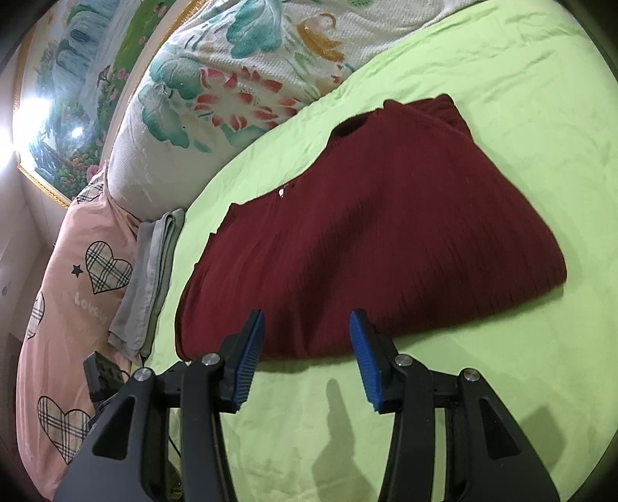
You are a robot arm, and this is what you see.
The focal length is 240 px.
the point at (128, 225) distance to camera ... 70.6 cm
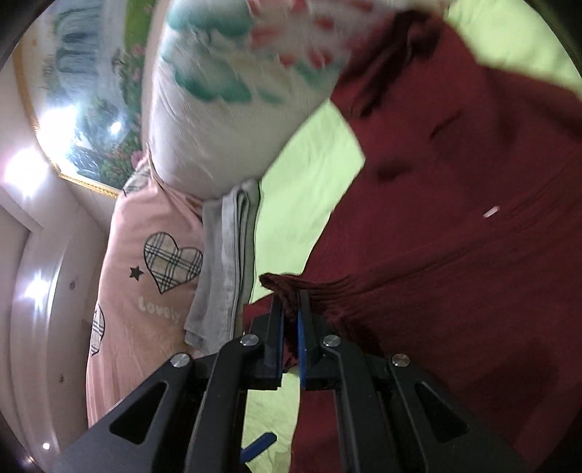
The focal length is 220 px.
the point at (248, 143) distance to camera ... 43.9 cm
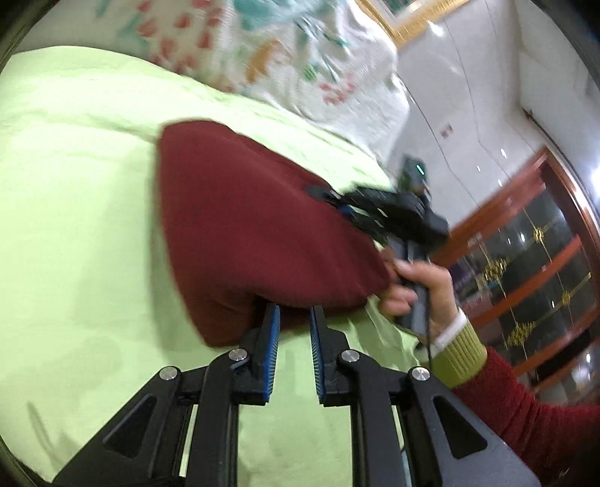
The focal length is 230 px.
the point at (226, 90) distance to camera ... 41.4 cm
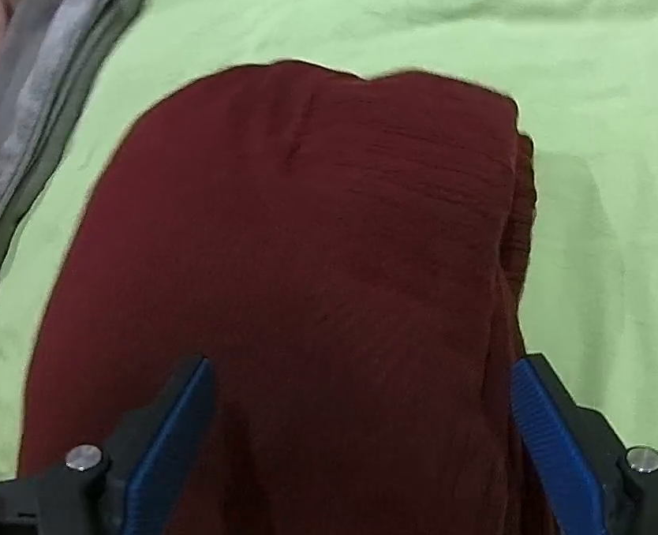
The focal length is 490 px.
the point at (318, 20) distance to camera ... 32.2 cm
